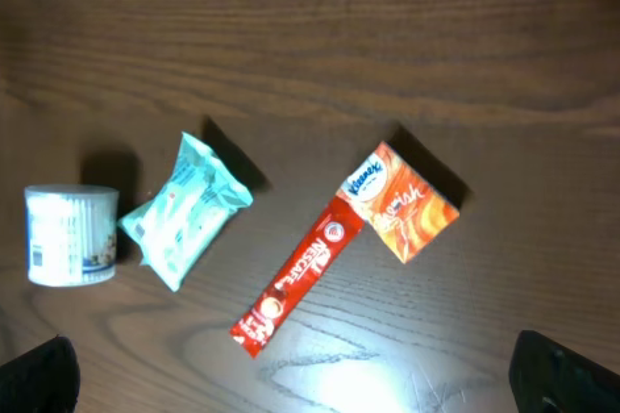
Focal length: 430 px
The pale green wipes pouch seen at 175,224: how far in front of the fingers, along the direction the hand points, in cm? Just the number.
25.9
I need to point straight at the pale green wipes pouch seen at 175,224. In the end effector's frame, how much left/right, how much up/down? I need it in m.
0.098 left, 0.088 down
